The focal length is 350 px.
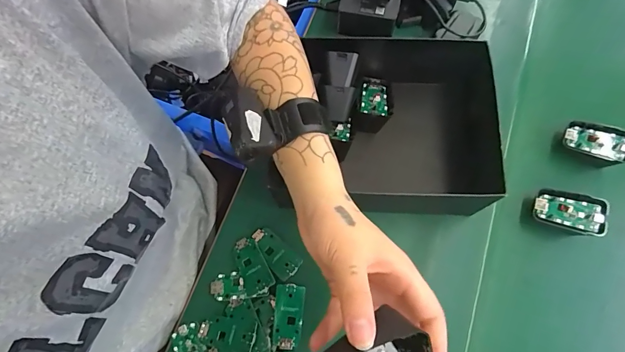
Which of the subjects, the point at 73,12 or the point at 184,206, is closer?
the point at 73,12

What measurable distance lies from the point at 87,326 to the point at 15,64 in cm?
18.1

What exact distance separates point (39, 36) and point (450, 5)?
1.529ft

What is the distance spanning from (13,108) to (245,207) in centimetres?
27.6

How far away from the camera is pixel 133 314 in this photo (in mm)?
357

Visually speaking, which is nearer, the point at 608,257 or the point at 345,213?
the point at 345,213

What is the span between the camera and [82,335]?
0.250m

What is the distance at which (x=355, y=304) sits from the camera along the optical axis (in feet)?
0.704

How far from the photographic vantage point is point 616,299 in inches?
16.06

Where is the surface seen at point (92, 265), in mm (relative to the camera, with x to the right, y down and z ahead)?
(-150, 61, 240)

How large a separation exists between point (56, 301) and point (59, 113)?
0.384 feet

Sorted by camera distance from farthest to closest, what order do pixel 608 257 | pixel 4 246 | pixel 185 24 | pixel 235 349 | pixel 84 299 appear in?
pixel 608 257
pixel 235 349
pixel 185 24
pixel 84 299
pixel 4 246

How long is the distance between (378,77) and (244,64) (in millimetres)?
195

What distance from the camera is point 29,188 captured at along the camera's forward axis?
18.4 centimetres

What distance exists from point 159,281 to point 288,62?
0.915 feet

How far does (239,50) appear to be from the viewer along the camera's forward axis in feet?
1.075

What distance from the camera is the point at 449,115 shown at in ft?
1.441

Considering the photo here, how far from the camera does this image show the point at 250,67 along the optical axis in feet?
1.062

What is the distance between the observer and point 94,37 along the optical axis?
0.227m

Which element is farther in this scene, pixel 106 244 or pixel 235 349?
pixel 235 349

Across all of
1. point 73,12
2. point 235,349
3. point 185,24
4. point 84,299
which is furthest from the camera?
point 235,349

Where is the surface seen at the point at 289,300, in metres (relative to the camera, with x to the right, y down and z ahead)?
(-0.025, 0.136, 0.384)

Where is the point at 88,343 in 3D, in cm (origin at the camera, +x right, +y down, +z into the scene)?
(-16.5, 12.4, 25.9)
